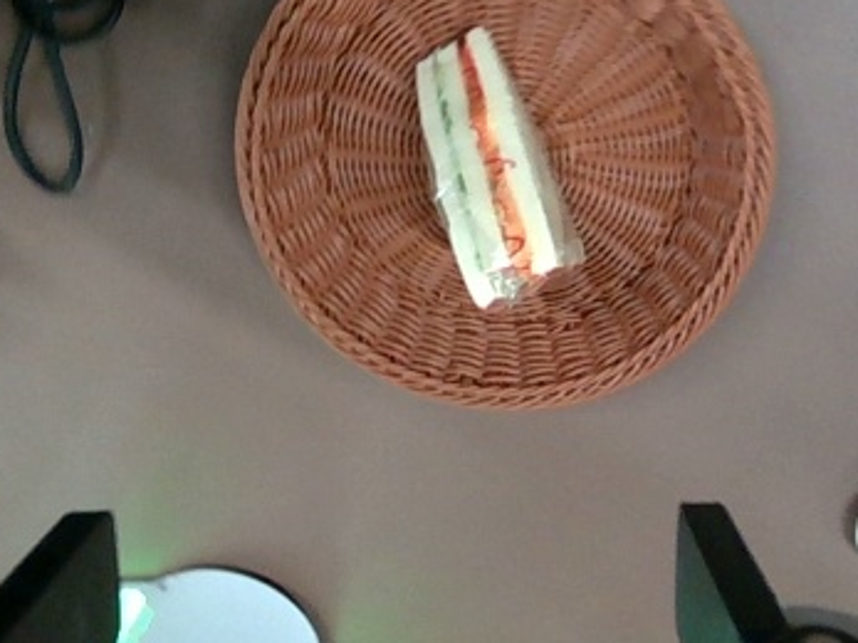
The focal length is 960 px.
> From fingertips to the basket at (320, 238), what's the distance? Give it in m. Digits only.
0.426
> Compute the distance between the fingertips and the sandwich at (493, 169). Give it in m. Digits only.
0.332
